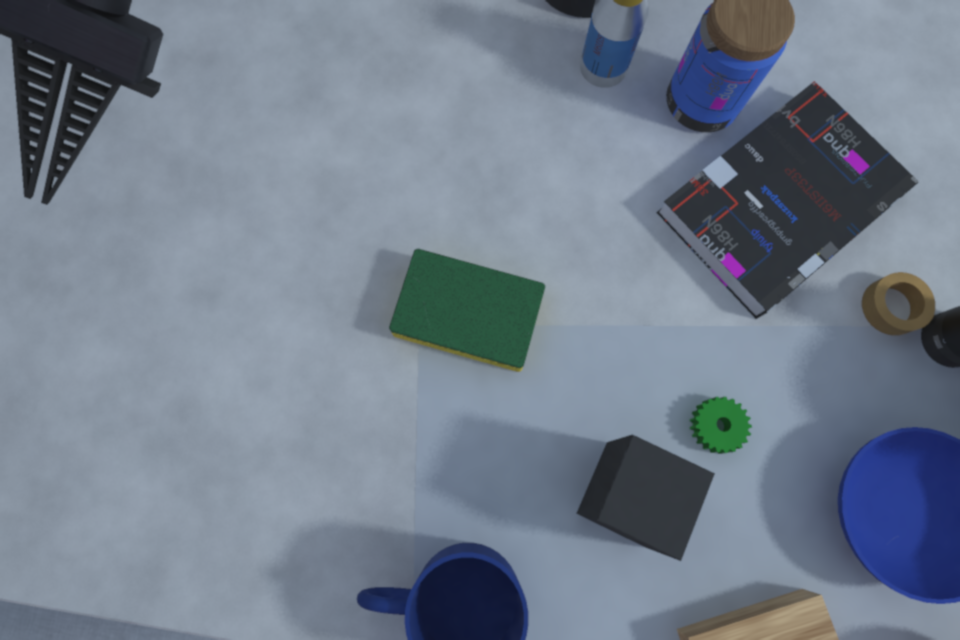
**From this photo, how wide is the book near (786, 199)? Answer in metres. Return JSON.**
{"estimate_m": 0.12}

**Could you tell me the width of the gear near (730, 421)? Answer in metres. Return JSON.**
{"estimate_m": 0.05}

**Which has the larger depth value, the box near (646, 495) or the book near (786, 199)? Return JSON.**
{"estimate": "book"}

